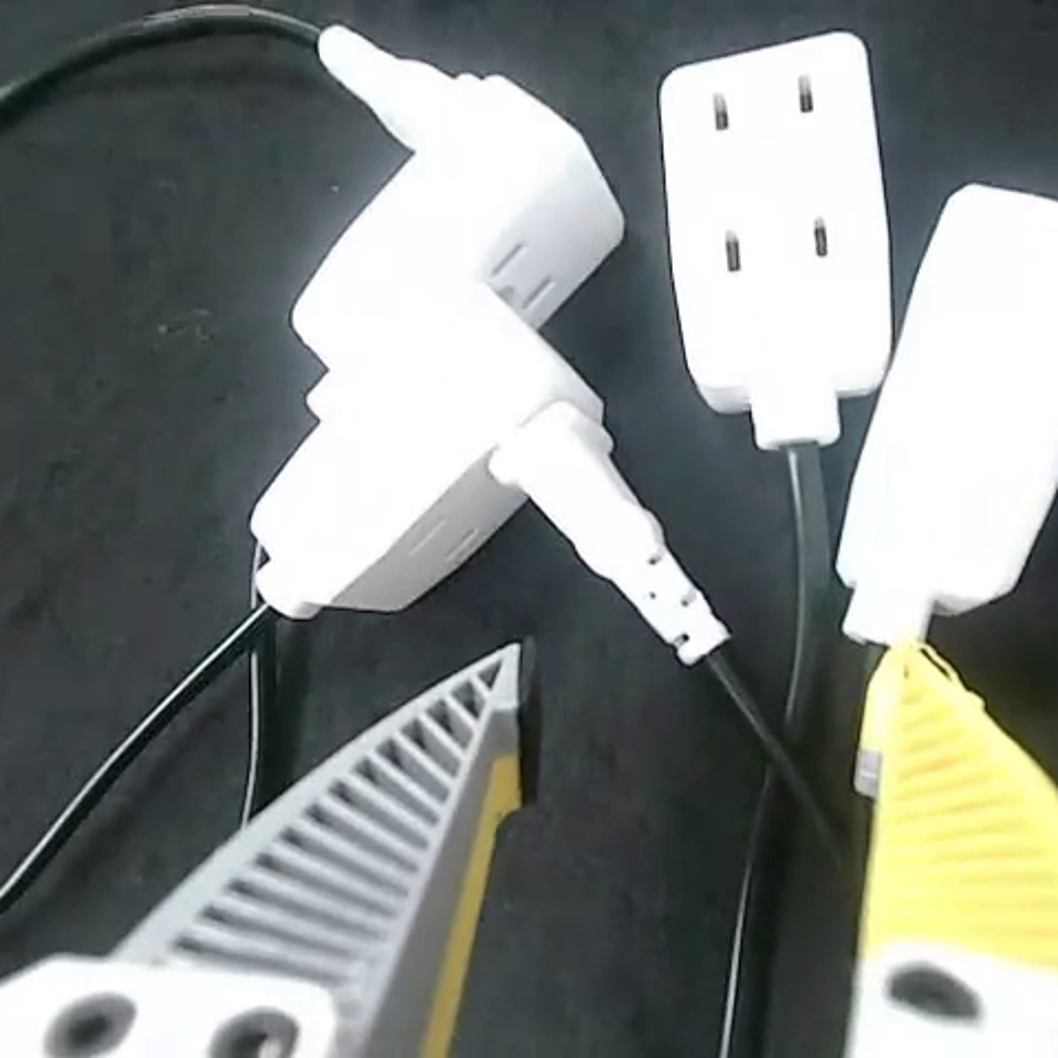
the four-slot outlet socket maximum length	0.057 m
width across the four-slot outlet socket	0.030 m
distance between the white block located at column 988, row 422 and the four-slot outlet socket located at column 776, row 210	0.044 m
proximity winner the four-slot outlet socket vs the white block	The white block
